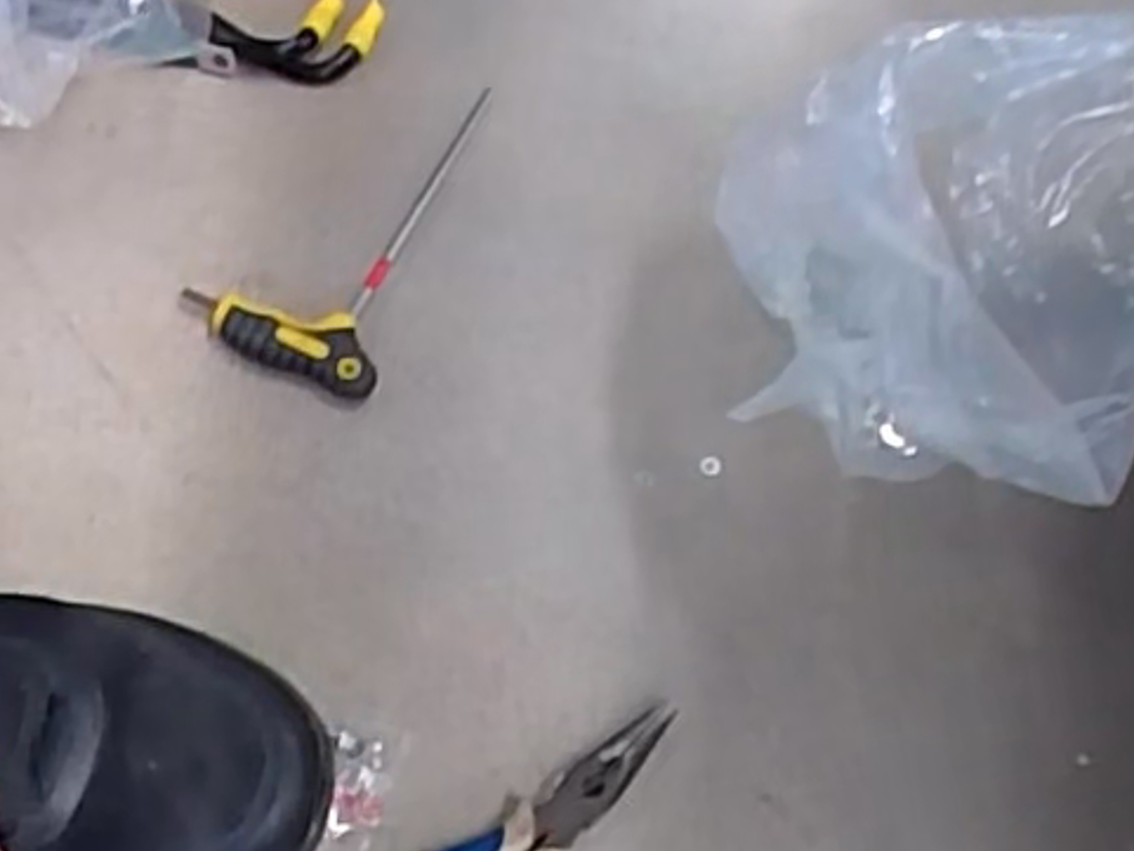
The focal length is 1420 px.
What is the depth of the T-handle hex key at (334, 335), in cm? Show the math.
Endpoints: (181, 301), (490, 96)
Physical span ~ 16.4 cm
Apparent span = sqrt((490 - 181)**2 + (301 - 96)**2) = 371 px
Depth = focal length * physical span / apparent span = 1420 * 16.4 / 371 = 62.8 cm
